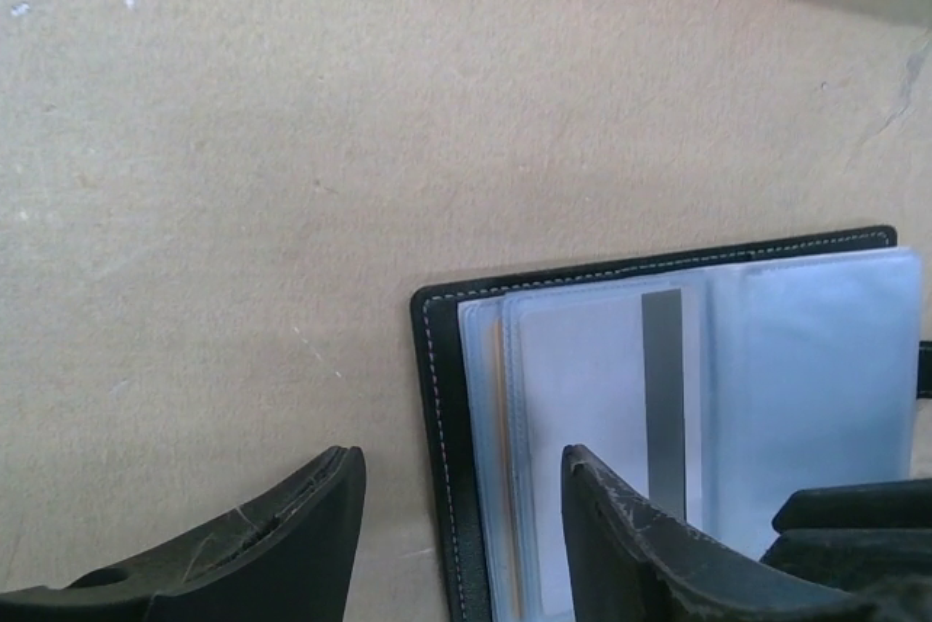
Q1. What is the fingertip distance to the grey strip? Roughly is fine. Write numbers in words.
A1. seven centimetres

